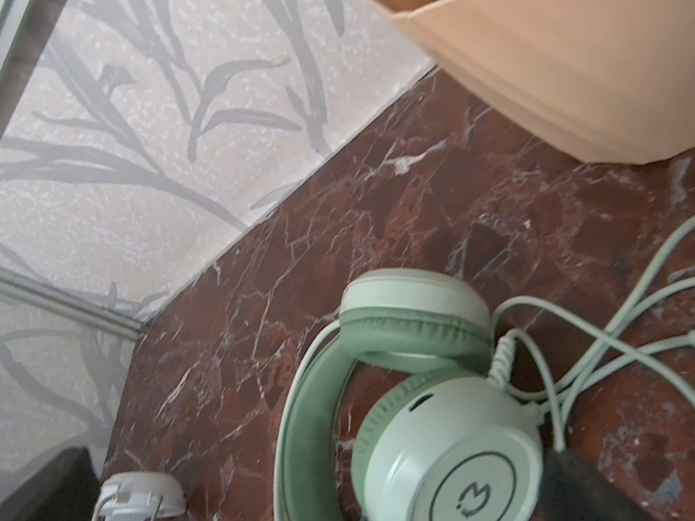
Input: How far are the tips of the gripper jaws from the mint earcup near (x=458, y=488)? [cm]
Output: 17.1
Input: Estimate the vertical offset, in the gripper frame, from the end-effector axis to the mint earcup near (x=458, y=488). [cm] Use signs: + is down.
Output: 13.0
